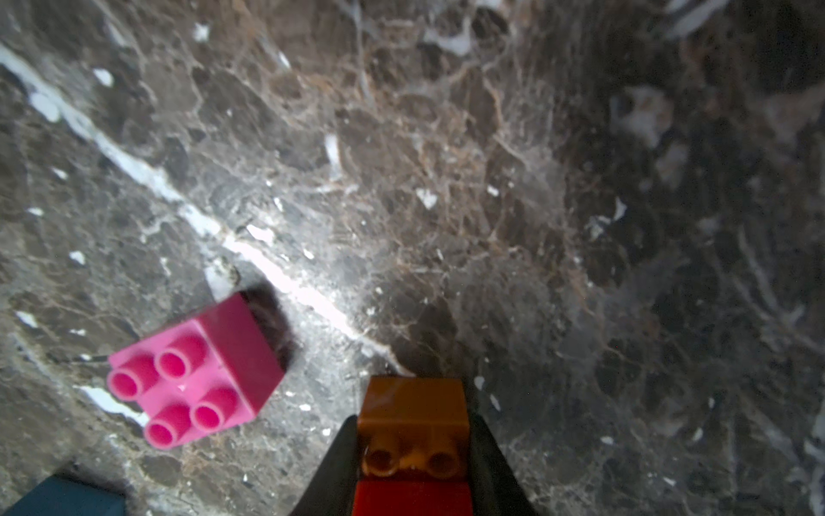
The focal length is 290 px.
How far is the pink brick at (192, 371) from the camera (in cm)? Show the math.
Actual span ≈ 3.0 cm
Edges: (171, 327), (221, 430)
Apparent span = √((221 - 171)² + (430 - 327)²) = 114 px
Depth = focal length · actual span / apparent span = 290 · 3.0 / 114 = 7.6 cm
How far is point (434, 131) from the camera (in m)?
0.08
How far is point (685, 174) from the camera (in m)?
0.08
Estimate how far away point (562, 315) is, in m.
0.09
